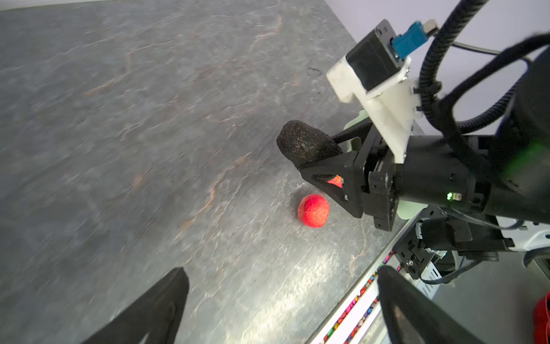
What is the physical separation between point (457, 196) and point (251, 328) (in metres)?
0.30

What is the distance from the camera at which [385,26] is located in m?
0.13

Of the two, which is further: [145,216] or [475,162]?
[145,216]

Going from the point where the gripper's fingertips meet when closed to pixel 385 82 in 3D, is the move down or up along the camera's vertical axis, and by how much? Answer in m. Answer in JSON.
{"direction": "up", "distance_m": 0.107}

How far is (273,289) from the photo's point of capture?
31.2 cm

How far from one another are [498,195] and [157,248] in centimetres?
37.1

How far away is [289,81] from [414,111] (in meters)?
0.37

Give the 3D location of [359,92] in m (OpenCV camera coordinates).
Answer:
(0.062, -0.054, 0.147)

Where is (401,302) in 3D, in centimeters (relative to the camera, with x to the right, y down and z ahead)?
(4.8, 4.8, 7.5)

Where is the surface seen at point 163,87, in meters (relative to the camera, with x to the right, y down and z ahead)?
(-0.219, -0.146, 0.369)

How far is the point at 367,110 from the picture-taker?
0.15 meters

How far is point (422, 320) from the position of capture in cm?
6.4

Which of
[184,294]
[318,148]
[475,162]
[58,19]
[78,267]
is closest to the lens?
[184,294]

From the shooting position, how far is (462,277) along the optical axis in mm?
440

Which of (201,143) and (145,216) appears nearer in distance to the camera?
(145,216)

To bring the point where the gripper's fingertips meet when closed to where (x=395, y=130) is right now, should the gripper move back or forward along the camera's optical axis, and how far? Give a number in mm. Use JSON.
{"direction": "forward", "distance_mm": 58}

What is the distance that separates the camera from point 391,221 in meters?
0.17

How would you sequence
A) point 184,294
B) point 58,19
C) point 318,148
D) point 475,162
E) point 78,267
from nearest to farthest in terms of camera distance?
1. point 184,294
2. point 475,162
3. point 318,148
4. point 78,267
5. point 58,19

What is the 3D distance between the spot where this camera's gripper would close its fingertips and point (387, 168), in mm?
114

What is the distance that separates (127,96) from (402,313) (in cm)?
44.8

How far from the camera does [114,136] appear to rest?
315mm

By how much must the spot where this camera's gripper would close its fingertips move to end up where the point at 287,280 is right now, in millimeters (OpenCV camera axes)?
(16, 123, 230)

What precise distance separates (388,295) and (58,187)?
15.95 inches

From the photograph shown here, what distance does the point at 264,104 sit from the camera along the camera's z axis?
1.403 ft

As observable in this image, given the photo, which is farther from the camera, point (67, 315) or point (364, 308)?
point (364, 308)

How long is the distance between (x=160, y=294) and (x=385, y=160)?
0.16m

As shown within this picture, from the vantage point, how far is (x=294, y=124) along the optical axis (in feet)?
0.75
